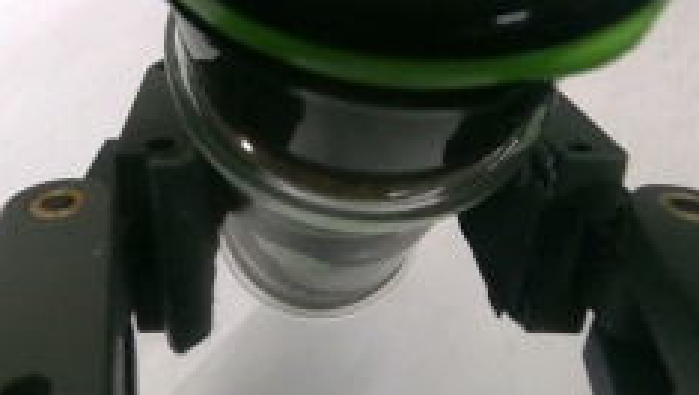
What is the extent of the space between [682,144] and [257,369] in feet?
0.54

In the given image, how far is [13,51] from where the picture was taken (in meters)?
0.21

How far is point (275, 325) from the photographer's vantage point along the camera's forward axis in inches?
7.50

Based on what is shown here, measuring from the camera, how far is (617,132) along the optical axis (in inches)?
9.13

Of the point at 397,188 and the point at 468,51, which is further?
the point at 397,188

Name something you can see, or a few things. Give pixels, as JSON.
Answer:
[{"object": "small dark glass jar", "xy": [340, 155]}]

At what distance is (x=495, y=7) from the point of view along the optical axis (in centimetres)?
4.5

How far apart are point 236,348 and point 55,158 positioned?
3.34 inches

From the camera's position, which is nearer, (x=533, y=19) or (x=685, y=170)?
(x=533, y=19)

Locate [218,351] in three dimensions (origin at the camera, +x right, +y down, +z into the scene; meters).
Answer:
(-0.038, 0.044, 0.185)

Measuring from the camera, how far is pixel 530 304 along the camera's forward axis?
87mm

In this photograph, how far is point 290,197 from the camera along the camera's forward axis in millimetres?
69

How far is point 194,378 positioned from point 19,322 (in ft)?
0.45

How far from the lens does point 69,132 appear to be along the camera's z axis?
0.20 meters

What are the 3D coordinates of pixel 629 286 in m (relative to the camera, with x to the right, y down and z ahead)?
(0.029, 0.009, 0.072)

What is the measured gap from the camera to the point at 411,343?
0.639 feet

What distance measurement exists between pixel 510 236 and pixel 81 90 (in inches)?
6.74

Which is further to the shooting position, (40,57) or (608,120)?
(608,120)
